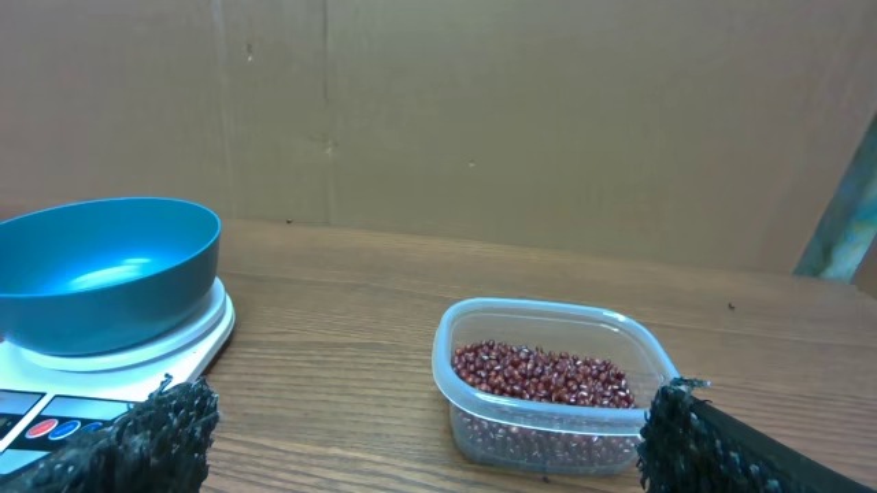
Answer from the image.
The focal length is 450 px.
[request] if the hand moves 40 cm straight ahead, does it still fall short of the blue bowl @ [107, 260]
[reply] No
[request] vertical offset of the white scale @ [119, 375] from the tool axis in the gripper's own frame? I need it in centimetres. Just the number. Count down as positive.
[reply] 14.4
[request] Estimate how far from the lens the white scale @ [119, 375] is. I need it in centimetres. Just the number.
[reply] 31.3
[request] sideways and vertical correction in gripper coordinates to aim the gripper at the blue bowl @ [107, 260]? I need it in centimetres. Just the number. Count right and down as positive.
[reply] (-29.7, 10.8)
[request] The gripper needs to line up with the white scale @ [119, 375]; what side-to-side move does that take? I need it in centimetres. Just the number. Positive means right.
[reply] -22.5
